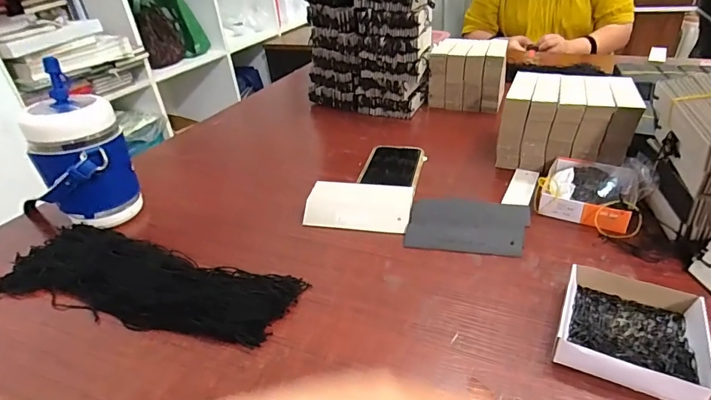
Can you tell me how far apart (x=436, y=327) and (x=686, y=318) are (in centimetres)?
21.3

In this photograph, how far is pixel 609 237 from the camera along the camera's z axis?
17.83 inches

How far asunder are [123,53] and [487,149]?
4.144 feet

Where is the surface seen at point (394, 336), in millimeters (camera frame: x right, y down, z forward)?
(35, 118, 364)

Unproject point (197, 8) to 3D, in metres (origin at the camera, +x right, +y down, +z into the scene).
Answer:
(-0.646, -0.797, 1.828)

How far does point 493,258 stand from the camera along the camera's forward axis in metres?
0.44

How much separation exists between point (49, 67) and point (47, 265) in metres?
0.20

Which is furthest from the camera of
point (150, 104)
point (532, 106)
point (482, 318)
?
point (150, 104)

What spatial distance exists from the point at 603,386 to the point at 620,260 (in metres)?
0.16

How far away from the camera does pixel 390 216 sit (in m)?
0.50

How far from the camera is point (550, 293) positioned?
0.39m

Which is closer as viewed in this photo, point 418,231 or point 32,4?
point 418,231

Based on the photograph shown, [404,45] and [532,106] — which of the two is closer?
[532,106]

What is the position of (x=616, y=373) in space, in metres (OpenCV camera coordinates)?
(0.197, 0.130, 0.302)

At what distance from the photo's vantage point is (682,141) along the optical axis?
1.344ft

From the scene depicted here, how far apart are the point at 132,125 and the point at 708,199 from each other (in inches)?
67.16

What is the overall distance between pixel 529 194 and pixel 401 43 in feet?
1.13

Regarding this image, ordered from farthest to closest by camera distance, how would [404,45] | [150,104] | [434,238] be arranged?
[150,104] > [404,45] > [434,238]

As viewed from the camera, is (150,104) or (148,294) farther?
(150,104)

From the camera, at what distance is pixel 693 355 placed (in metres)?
0.31

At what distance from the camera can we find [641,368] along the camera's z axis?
0.974 ft

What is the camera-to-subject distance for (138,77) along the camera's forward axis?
1545 mm

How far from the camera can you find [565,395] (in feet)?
1.00
